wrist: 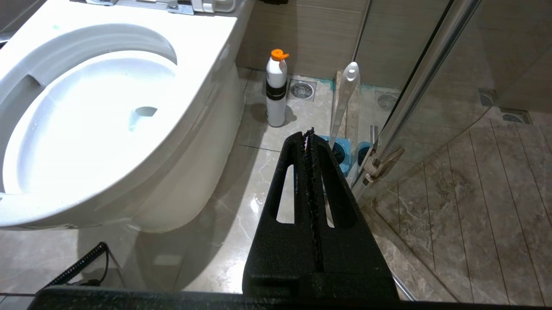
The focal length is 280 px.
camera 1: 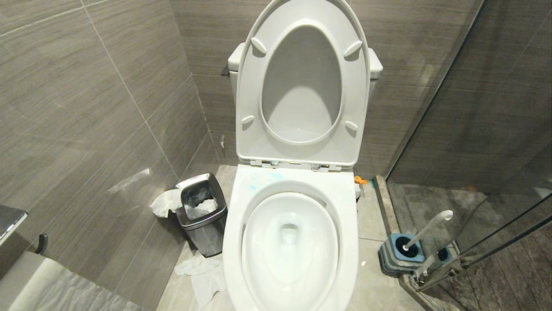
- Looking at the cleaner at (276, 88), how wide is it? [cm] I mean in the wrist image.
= 6.3
